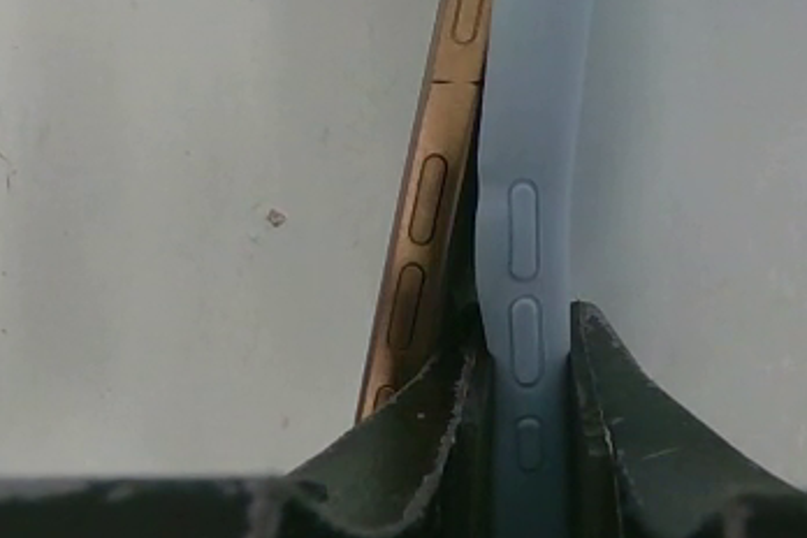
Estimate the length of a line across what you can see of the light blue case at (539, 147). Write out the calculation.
Physical size ≈ 1.1 cm
Edge pixels: (478, 143), (573, 150)
Size in the image = sqrt((573 - 478)^2 + (150 - 143)^2) = 95 px
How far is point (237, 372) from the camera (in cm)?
19.6
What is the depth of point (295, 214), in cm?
19.1
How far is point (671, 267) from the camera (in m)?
0.18
